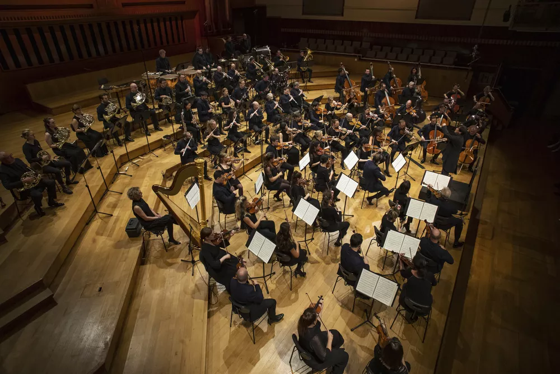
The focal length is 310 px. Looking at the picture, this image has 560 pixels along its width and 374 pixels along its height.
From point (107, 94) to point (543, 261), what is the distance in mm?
10782

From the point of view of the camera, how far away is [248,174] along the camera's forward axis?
7914 mm

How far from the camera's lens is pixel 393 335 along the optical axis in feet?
13.9

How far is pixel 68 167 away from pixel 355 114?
311 inches

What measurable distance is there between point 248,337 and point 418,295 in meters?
2.29

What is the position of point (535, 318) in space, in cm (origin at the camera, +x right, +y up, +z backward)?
(424, -218, -514)

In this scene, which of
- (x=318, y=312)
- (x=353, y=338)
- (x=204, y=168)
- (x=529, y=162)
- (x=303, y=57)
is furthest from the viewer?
(x=303, y=57)

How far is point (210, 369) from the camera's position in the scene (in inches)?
150

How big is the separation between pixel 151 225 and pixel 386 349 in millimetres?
3740

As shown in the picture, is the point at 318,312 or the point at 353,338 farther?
the point at 353,338

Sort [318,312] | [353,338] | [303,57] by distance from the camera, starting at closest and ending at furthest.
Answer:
[318,312] < [353,338] < [303,57]

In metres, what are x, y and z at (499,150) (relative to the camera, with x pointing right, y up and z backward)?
(7.36, 1.22, -10.39)

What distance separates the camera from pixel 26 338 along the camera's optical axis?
11.9 feet

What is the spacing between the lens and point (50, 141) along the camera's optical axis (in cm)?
582

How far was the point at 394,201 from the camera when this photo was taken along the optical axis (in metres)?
5.79

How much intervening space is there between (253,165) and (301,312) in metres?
4.53

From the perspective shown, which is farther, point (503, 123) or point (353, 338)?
point (503, 123)

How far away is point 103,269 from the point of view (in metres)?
4.57

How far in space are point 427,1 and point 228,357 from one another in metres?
15.2

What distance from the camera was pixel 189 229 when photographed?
5.34 meters

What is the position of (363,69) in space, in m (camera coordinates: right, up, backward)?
(3.76, 5.25, -13.92)

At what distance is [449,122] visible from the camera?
8328mm
